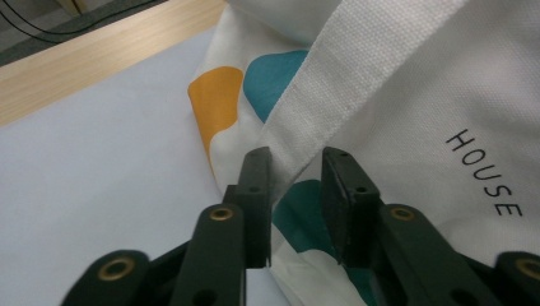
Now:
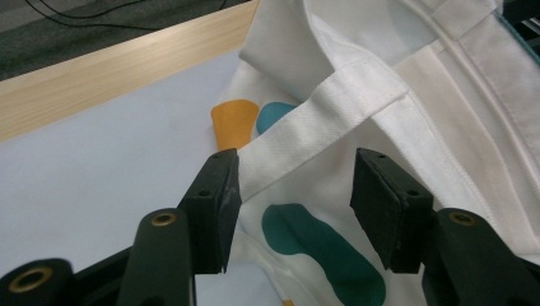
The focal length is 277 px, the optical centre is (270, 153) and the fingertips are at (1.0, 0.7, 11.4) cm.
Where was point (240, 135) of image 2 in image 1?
[223, 109]
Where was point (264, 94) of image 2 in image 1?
[247, 54]
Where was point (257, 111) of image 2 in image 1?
[242, 75]
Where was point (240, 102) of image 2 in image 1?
[219, 71]
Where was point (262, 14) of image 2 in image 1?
out of view
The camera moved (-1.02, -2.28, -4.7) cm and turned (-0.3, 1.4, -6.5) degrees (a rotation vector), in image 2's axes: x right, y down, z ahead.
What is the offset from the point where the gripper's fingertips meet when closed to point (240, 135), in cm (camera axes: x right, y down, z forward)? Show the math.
Same point in image 1: (223, 109)
Lens distortion: small
Corrected for the turn = (223, 109) rotated by (0.3, -1.4, 6.5) degrees = (221, 102)
Disparity in y = 102 - 135 = -33 px
Pixels from centre = 102 - 153 = -51 px
Depth = (focal length * move down - pixels from centre * move ahead) / disparity = (277 * (-2.28) - (-51) * (-4.7)) / (-33) = (-631.56 - 239.7) / (-33) = -871.26 / (-33) = 26.4 cm
Right of the camera = (x - centre x) * depth / focal length = (240 - 270) * 26.4 / 277 = -2.9 cm
Down from the camera = (y - centre y) * depth / focal length = (135 - 153) * 26.4 / 277 = -1.7 cm
Offset = (right, down, depth) - fingertips = (-2.9, -1.7, 26.4) - (1.0, 0.7, 11.4) = (-3.9, -2.4, 15.0) cm
Would closing now pinch that exact spot? no
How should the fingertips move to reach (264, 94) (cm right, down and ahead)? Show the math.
Same point in image 1: (247, 54)
Lens distortion: small
Corrected for the turn = (247, 54) rotated by (0.3, -1.4, 6.5) degrees = (252, 50)
Disparity in y = 50 - 94 = -44 px
Pixels from centre = 50 - 153 = -103 px
Depth = (focal length * move down - pixels from centre * move ahead) / disparity = (277 * (-2.28) - (-103) * (-4.7)) / (-44) = (-631.56 - 484.1) / (-44) = -1115.66 / (-44) = 25.4 cm
Right of the camera = (x - centre x) * depth / focal length = (264 - 270) * 25.4 / 277 = -0.6 cm
Down from the camera = (y - centre y) * depth / focal length = (94 - 153) * 25.4 / 277 = -5.4 cm
Offset = (right, down, depth) - fingertips = (-0.6, -5.4, 25.4) - (1.0, 0.7, 11.4) = (-1.6, -6.1, 14.0) cm
Would closing now pinch that exact spot? no
